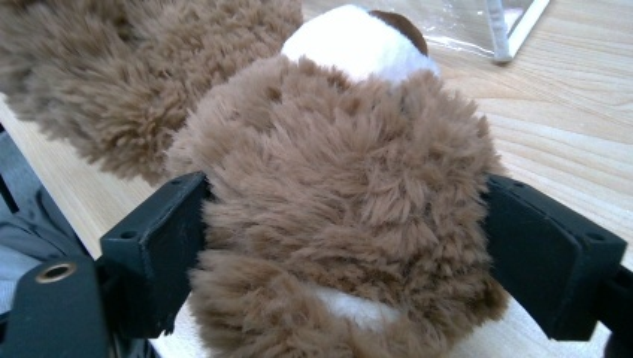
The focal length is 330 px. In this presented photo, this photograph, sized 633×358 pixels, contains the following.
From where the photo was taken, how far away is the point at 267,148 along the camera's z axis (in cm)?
8.3

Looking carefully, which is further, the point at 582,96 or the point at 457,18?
the point at 457,18

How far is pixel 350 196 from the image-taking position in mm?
76

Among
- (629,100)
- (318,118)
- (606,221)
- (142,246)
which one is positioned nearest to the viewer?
(142,246)

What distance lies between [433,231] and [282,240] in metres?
0.036

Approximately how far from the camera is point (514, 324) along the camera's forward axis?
0.148 metres

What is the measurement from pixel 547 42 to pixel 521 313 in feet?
0.709

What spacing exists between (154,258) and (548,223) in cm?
8.0

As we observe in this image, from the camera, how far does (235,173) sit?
0.268 ft

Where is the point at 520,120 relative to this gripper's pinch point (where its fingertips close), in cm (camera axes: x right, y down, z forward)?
(12.6, -4.5, 10.1)

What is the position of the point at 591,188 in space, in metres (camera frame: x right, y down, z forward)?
(0.153, 0.006, 0.179)

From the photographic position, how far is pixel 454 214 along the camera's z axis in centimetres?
7.9

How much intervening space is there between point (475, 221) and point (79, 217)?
25.3 centimetres

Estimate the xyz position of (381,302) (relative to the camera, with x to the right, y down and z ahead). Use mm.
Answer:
(15, 28, 73)

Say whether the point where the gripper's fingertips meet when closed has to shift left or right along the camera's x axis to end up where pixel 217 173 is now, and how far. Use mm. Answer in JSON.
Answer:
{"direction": "left", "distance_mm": 34}

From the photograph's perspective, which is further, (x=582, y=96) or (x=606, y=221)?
(x=582, y=96)

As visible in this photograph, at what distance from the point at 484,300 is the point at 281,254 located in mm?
53

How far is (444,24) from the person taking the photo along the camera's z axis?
286mm

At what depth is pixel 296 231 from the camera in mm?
75

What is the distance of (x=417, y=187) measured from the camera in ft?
0.253

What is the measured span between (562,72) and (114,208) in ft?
1.093

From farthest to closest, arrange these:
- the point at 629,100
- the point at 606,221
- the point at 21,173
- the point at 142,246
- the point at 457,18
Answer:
the point at 21,173 > the point at 457,18 > the point at 629,100 > the point at 606,221 > the point at 142,246

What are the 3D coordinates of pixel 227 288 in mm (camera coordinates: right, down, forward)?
(-19, 24, 71)

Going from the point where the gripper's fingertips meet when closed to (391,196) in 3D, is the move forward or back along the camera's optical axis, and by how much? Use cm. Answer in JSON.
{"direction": "back", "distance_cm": 3.7}

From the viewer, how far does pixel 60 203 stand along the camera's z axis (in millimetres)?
238

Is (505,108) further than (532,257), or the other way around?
(505,108)

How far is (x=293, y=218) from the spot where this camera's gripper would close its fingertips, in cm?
4.0
